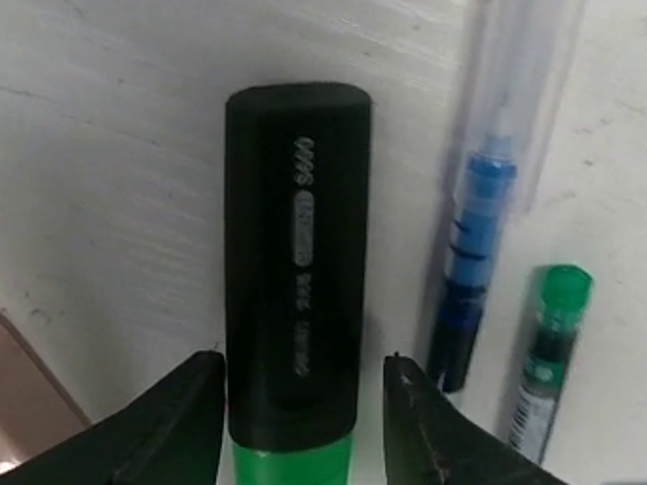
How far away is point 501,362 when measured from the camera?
0.536 feet

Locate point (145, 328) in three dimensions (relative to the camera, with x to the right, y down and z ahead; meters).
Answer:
(-0.037, 0.018, 0.152)

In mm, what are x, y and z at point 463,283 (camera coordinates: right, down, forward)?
(27, 8, 141)

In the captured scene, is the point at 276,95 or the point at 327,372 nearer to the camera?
the point at 276,95

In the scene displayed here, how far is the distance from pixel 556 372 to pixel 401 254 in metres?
0.043

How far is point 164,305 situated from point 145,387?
23 mm

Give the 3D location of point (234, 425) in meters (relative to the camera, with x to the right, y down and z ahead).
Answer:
(-0.018, 0.037, 0.148)

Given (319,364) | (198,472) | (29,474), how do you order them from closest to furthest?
(29,474) < (198,472) < (319,364)

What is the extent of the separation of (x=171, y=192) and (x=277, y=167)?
0.027 m

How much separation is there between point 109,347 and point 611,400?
0.377 ft

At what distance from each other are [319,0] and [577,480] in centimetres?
13.8

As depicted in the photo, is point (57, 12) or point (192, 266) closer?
point (57, 12)

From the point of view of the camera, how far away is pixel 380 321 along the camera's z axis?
155mm

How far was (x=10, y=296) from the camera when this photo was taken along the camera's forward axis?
14.6 centimetres

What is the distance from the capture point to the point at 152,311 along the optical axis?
0.150 meters

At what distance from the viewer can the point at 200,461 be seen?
11.8 cm

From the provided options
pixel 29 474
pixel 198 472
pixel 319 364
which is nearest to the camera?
pixel 29 474

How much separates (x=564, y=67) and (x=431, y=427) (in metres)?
0.066

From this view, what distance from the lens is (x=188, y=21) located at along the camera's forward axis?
0.119 meters

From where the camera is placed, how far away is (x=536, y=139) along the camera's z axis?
134 millimetres

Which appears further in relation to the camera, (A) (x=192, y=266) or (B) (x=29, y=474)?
(A) (x=192, y=266)

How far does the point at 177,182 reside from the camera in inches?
5.29

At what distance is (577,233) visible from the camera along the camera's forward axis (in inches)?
5.74
